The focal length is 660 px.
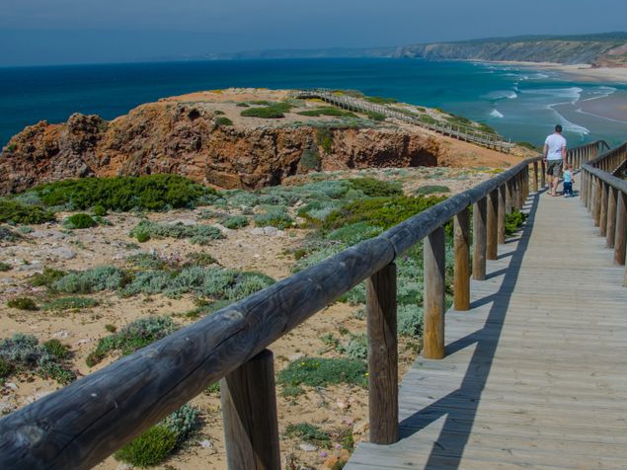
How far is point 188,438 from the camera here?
532cm

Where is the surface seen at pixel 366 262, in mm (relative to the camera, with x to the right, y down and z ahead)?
(258, 130, 3144)

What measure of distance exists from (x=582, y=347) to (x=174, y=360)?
411 centimetres

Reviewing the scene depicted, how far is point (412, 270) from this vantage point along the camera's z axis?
9.63 metres

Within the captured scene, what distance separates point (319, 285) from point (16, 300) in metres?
7.45

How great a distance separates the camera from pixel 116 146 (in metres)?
33.9

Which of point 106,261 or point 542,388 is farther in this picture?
point 106,261

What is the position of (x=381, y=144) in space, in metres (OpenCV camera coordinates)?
(3.19, -4.21, 30.45)

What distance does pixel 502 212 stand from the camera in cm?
932

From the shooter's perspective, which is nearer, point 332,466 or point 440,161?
point 332,466

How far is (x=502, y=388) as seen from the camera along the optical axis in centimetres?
424

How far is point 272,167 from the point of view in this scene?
99.6ft

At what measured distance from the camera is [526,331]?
17.7 ft

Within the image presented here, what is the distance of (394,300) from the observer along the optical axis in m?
3.54

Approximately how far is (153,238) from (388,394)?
10.6m

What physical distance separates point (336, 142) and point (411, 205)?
702 inches

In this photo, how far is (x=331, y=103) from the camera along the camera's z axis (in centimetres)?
4386

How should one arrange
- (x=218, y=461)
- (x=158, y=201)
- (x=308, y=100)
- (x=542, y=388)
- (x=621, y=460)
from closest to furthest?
1. (x=621, y=460)
2. (x=542, y=388)
3. (x=218, y=461)
4. (x=158, y=201)
5. (x=308, y=100)

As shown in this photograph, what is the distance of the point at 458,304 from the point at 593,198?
7.12m

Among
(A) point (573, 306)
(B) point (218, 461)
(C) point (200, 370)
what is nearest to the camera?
(C) point (200, 370)

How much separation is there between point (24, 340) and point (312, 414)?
11.4 feet

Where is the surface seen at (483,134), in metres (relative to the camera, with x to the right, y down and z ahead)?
(9.17, -5.42, 34.79)

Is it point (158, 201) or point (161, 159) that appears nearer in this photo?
point (158, 201)
